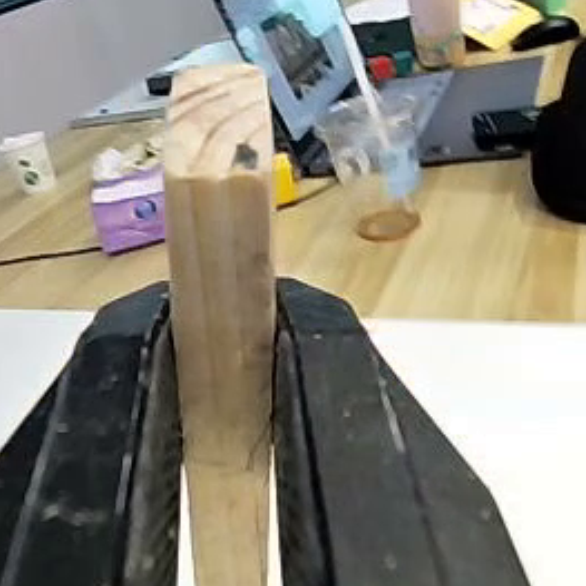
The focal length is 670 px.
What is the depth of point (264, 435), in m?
0.092
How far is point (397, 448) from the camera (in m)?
0.063
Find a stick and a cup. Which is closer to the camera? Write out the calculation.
Stick: pixel (217, 121), depth ≈ 8.6 cm
Cup: pixel (391, 177), depth ≈ 65.2 cm
Comparison: 8.6 < 65.2
Answer: stick
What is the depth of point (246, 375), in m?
0.088
